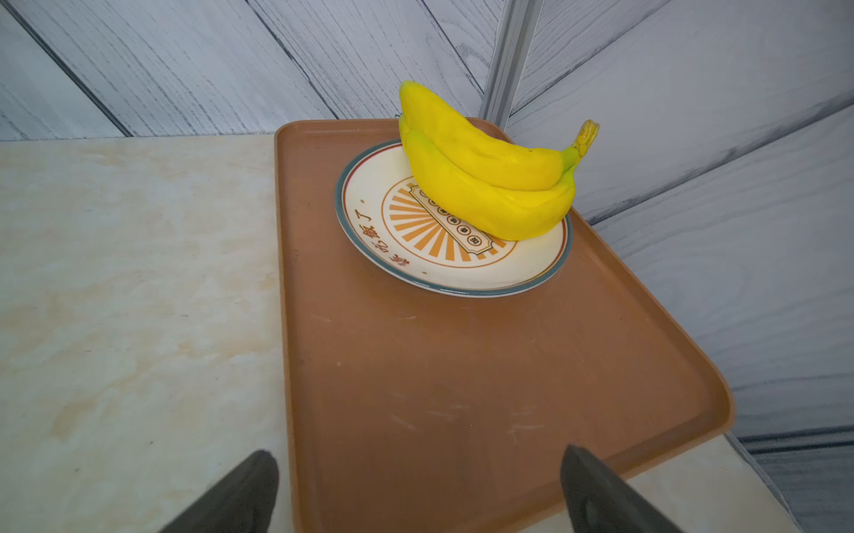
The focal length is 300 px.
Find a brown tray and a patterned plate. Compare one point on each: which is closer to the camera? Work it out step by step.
Brown tray: pixel (461, 391), depth ≈ 17.4 cm
Patterned plate: pixel (416, 258), depth ≈ 22.0 cm
Comparison: 17.4 < 22.0
Closer to the camera: brown tray
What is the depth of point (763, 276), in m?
0.219
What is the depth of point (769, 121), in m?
0.212
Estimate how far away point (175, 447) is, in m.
0.144
